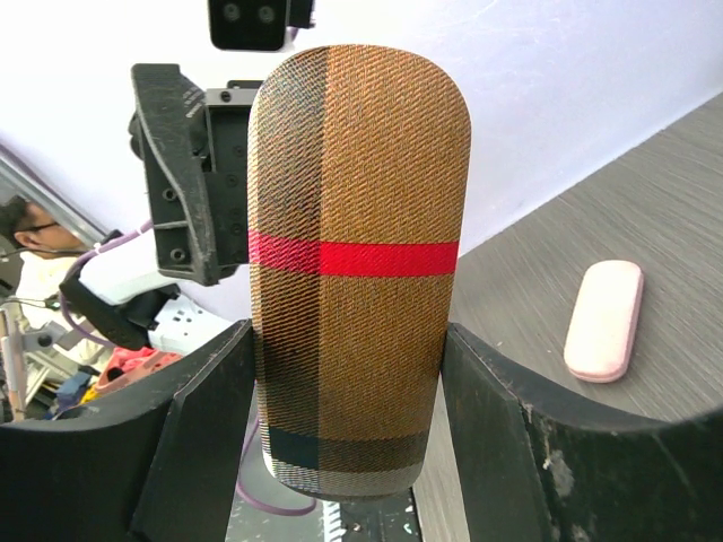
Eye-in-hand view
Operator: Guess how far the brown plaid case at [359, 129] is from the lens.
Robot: 108mm.
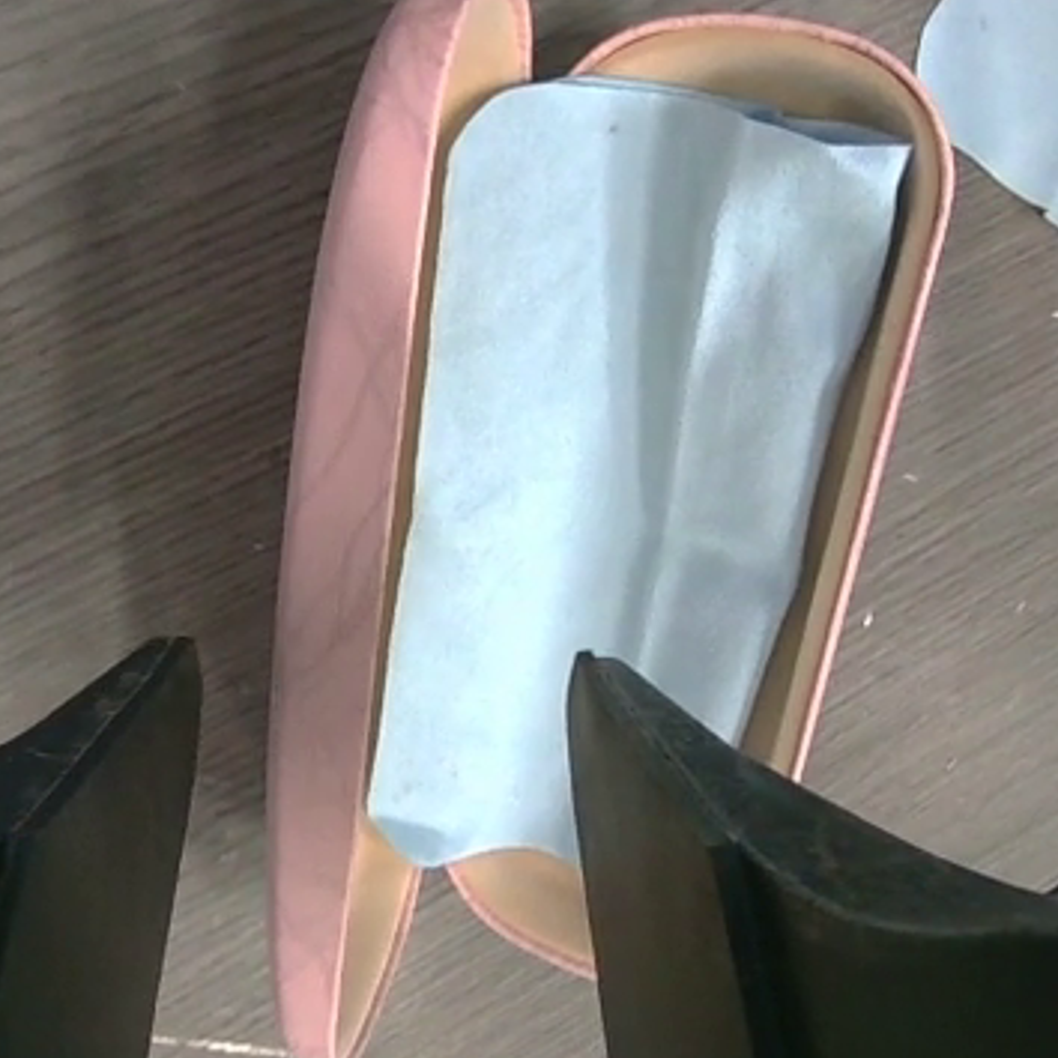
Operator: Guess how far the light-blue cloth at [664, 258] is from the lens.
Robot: 177mm.
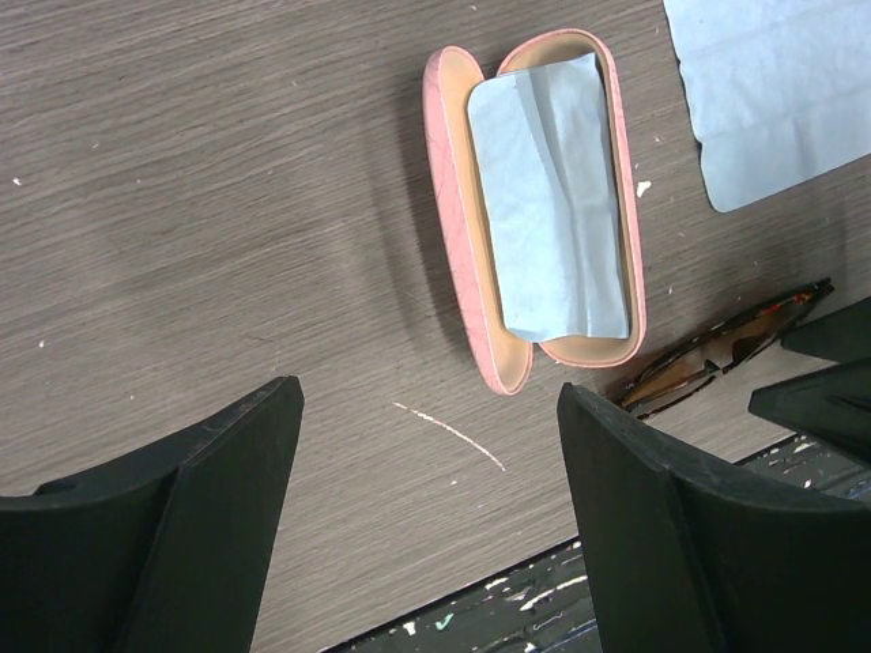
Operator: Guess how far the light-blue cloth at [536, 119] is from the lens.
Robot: 262mm.
